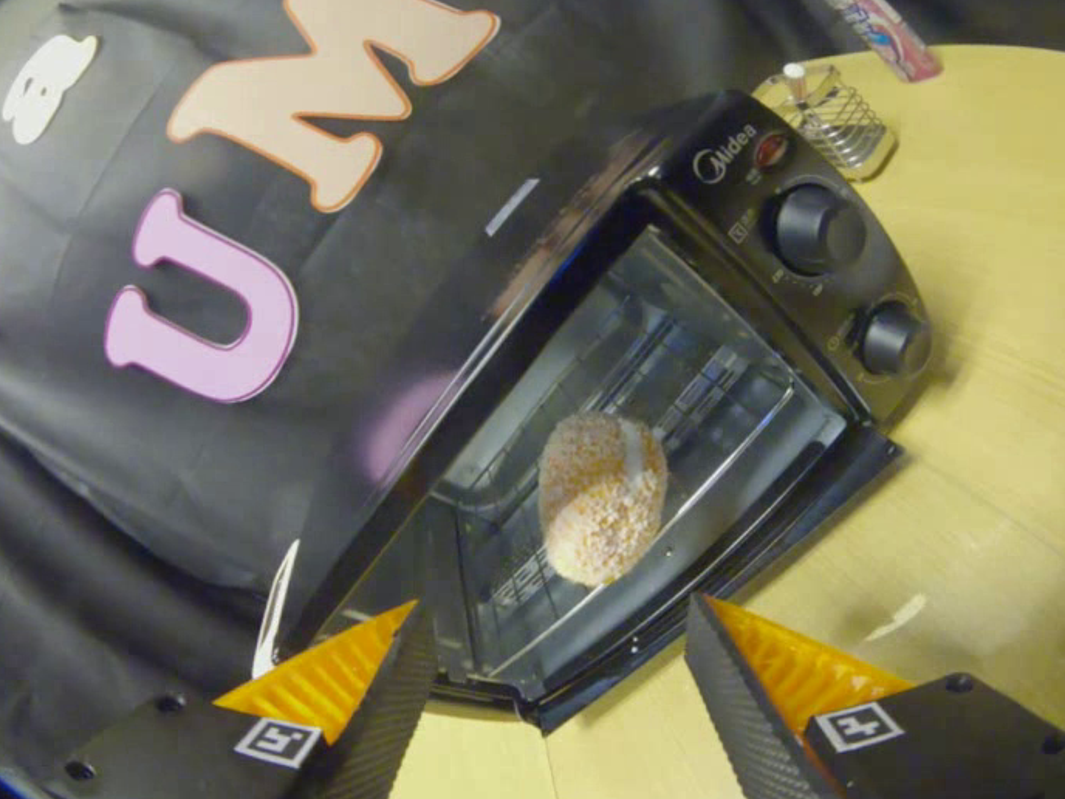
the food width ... 50 millimetres
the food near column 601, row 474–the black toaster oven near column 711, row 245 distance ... 106 millimetres
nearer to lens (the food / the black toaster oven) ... the black toaster oven
